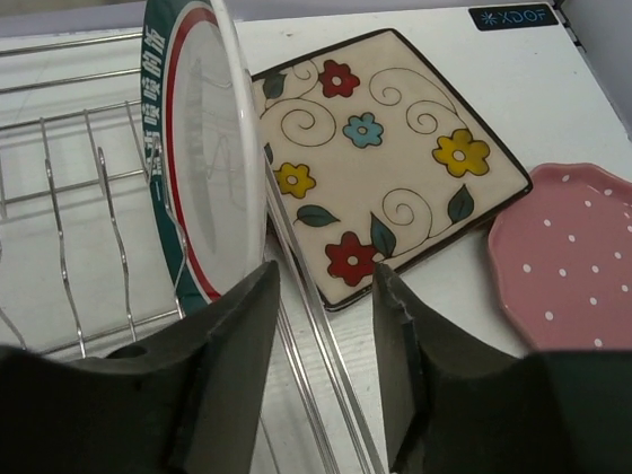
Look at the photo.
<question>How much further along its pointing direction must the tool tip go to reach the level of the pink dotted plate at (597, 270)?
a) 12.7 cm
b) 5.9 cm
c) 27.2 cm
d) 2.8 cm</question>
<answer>a</answer>
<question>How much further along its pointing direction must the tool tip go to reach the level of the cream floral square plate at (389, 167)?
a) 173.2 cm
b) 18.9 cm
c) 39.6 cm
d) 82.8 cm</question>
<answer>b</answer>
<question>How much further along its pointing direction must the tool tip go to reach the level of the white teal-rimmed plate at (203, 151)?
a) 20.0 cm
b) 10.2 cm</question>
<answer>b</answer>
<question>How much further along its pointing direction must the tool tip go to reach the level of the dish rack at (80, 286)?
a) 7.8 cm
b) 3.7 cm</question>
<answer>a</answer>
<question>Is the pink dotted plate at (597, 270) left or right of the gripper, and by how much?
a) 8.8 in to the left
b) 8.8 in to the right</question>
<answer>b</answer>
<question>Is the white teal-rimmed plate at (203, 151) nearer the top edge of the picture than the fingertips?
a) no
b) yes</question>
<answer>b</answer>
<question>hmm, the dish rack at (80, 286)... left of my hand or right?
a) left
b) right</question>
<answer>a</answer>
